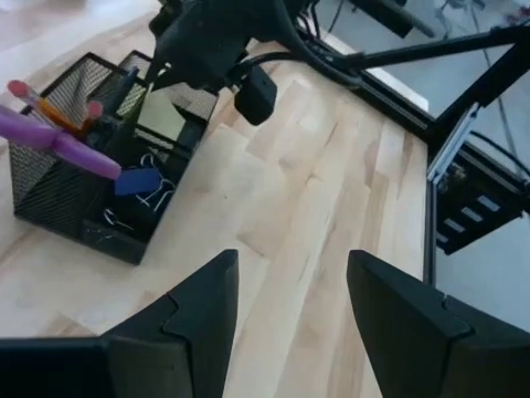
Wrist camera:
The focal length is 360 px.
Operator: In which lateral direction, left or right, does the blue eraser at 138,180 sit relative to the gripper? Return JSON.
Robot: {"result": "left"}
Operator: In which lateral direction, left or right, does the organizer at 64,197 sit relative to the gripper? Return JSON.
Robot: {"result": "left"}
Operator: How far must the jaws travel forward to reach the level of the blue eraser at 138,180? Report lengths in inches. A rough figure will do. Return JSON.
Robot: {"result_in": 8}
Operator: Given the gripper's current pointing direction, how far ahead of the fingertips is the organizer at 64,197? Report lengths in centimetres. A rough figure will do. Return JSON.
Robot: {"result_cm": 17}
